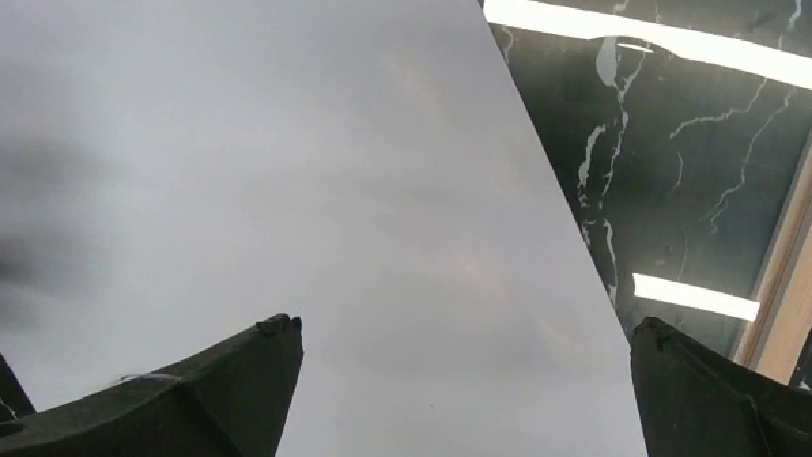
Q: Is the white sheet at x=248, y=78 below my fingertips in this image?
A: No.
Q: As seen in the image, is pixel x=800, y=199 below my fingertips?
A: No.
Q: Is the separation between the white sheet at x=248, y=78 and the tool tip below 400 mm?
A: Yes.
